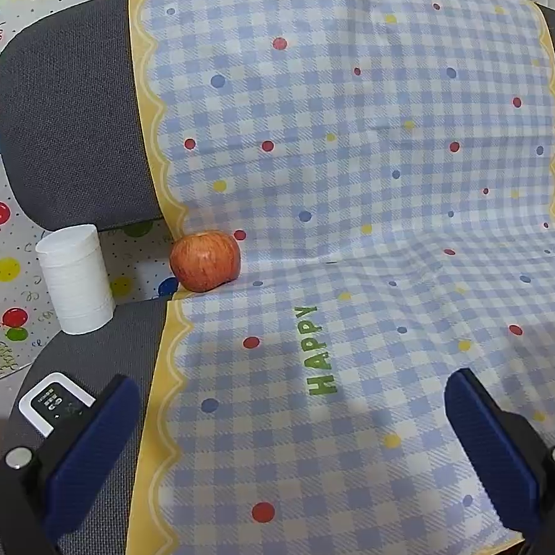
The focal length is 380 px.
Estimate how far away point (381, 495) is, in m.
0.222
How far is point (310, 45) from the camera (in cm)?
35.8
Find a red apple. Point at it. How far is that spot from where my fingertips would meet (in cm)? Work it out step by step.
Where the fingertips would meet: pixel (290, 372), depth ≈ 13.1 cm
Red apple: pixel (205, 262), depth ≈ 41.1 cm
Ahead = object depth - fingertip depth = 41.1 - 13.1 = 28.0 cm
Right of the fingertips ≈ -9.4 cm
Down from the fingertips ≈ -4.8 cm
Total distance = √(ahead² + right² + down²) = √(28.0² + (-9.4)² + (-4.8)²) = 29.9 cm
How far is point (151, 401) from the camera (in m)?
0.306
